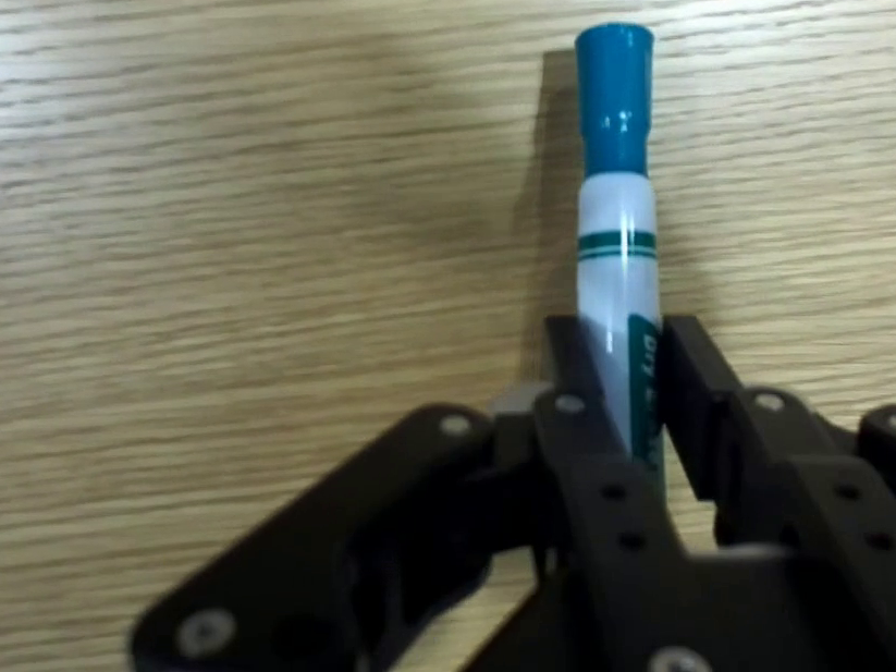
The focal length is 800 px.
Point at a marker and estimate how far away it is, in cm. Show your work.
Pixel: (615, 281)
Edges: (577, 255), (655, 253)
Size in the image = √((655 − 577)² + (255 − 253)²) = 78 px
True size ≈ 1.7 cm
Distance = focal length × true size ÷ size in the image = 800 × 1.7 ÷ 78 = 17.4 cm
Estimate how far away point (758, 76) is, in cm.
20.3
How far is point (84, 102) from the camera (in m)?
0.20
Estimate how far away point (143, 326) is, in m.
0.21
